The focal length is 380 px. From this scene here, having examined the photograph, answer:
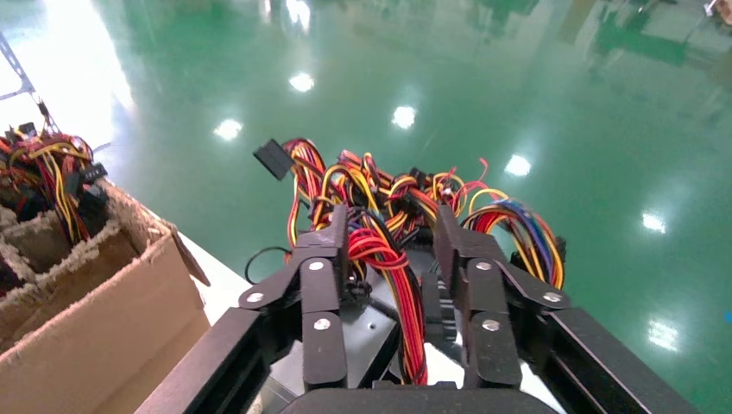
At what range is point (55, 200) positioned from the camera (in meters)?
0.412

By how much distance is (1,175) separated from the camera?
1.282 feet

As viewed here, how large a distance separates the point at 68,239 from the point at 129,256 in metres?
0.073

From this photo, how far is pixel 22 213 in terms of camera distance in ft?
1.345

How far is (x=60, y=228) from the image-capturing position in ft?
1.367

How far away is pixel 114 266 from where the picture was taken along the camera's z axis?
0.409 m

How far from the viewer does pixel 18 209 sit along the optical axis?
40.8 cm

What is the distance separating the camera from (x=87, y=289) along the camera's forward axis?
0.390m

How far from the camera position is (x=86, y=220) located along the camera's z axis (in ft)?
1.392

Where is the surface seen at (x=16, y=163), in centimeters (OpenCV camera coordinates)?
(-37.5, -5.1, 39.8)

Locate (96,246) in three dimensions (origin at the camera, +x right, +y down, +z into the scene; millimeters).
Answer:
(-281, 36, 386)

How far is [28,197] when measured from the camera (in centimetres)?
41.0

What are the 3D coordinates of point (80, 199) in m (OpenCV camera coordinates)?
(-0.313, -0.012, 0.406)
